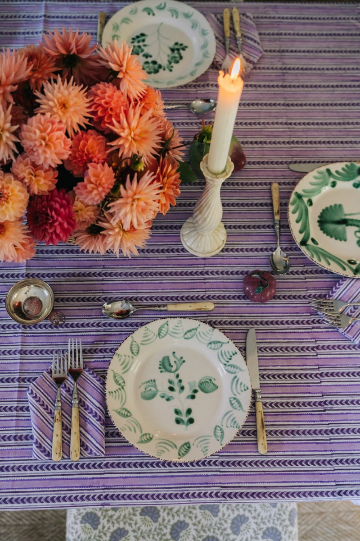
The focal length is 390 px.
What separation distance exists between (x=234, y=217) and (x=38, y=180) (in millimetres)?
435

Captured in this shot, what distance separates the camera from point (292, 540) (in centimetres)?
81

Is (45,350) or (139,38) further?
(139,38)

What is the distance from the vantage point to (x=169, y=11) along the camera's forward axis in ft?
2.94

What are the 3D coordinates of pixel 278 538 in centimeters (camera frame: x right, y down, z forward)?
(20, 56, 81)

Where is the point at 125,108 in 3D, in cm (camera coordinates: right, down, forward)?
(-7, -20, 47)

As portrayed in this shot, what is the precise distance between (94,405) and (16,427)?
0.14 metres

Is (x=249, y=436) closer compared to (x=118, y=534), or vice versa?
(x=249, y=436)

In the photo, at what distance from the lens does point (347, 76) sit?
3.03 feet

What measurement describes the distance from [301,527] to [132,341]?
39.0 inches

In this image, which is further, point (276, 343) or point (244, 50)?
point (244, 50)

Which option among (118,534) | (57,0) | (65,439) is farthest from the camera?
(57,0)

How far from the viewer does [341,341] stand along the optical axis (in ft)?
2.38

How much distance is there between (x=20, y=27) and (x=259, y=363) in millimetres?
920

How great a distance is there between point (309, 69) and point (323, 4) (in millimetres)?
209

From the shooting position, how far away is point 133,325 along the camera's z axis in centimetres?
71

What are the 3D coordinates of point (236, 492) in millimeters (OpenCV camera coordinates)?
(94, 368, 646)

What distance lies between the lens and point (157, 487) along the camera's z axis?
64cm

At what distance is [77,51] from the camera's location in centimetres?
51

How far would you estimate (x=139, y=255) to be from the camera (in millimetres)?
765

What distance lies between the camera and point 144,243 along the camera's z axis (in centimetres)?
59

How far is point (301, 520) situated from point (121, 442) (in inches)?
35.6

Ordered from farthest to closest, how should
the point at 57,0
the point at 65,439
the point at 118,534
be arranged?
1. the point at 57,0
2. the point at 118,534
3. the point at 65,439
